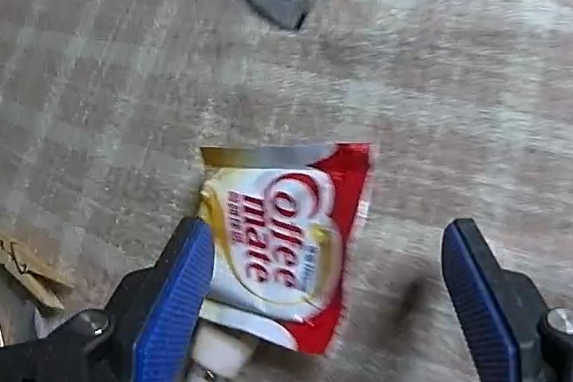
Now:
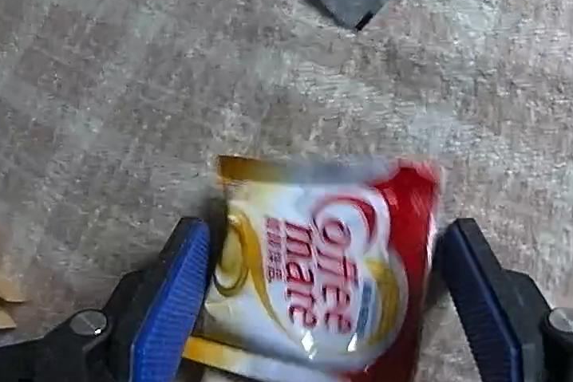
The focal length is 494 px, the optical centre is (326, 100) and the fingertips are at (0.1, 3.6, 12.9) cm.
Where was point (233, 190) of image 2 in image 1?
[211, 174]
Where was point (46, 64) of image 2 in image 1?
[77, 105]
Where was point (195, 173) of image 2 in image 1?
[187, 166]
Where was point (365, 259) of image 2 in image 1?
[309, 224]
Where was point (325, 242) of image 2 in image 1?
[276, 211]
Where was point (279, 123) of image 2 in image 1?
[243, 115]
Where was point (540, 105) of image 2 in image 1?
[463, 59]
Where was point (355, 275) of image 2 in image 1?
[301, 238]
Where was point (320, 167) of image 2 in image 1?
[277, 151]
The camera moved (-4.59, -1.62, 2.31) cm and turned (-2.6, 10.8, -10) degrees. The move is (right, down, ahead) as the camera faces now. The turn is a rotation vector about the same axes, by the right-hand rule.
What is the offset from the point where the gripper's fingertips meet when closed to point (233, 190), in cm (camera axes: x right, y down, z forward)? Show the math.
Match in image 1: (211, 174)
Lens distortion: small
Without the rotation = (211, 174) rotated by (2.6, -10.8, 10) degrees = (98, 125)
Parallax in x = 98 - 233 = -135 px
Pixels from centre = 98 - 326 = -228 px
Depth = (focal length · move right - pixels from centre · move ahead) / parallax = (494 · (-4.59) - (-228) · 2.31) / (-135) = (-2267.46 - (-526.68)) / (-135) = -1740.78 / (-135) = 12.9 cm
Right of the camera = (x - centre x) · depth / focal length = (233 - 326) · 12.9 / 494 = -2.4 cm
Down from the camera = (y - centre y) · depth / focal length = (190 - 100) · 12.9 / 494 = 2.4 cm
From the fingertips = (right, down, depth) - fingertips = (-2.4, 2.4, 12.9) - (0.1, 3.6, 12.9) = (-2.5, -1.2, 0.0) cm
Between the fingers? maybe
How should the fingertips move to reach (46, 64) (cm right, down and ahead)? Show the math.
Match in image 1: (77, 105)
Lens distortion: significant, but it mostly cancels in the depth
Without the rotation = (77, 105) rotated by (2.6, -10.8, 10) degrees = (-49, 24)
Parallax in x = -49 - 46 = -95 px
Pixels from centre = -49 - 326 = -375 px
Depth = (focal length · move right - pixels from centre · move ahead) / parallax = (494 · (-4.59) - (-375) · 2.31) / (-95) = (-2267.46 - (-866.25)) / (-95) = -1401.21 / (-95) = 14.7 cm
Right of the camera ≈ -9.4 cm
Down from the camera ≈ -1.2 cm
From the fingertips = (right, down, depth) - fingertips = (-9.4, -1.2, 14.7) - (0.1, 3.6, 12.9) = (-9.5, -4.8, 1.8) cm
Between the fingers? no
